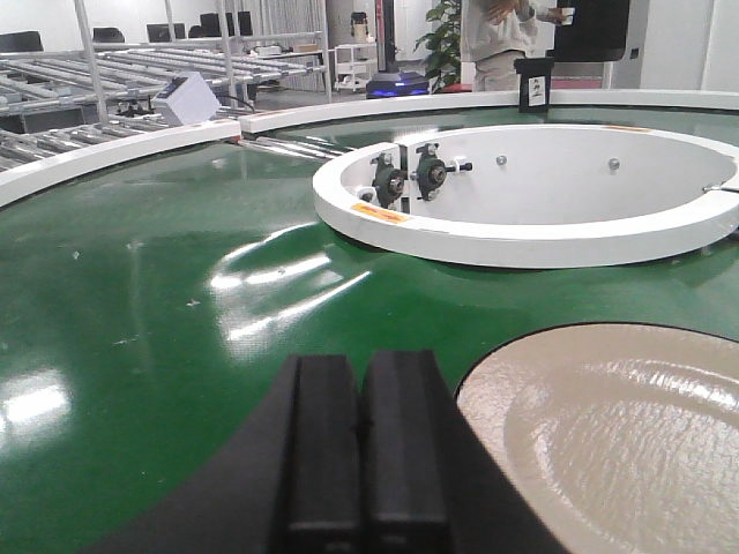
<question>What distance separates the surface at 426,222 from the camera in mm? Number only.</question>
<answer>592</answer>
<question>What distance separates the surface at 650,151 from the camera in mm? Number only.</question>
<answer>934</answer>
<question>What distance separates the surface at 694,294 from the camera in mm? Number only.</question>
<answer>491</answer>
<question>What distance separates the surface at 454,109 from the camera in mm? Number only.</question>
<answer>1515</answer>
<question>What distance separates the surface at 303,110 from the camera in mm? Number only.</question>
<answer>1427</answer>
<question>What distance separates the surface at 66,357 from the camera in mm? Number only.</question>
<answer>459</answer>
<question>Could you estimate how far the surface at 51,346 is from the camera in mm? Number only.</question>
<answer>476</answer>
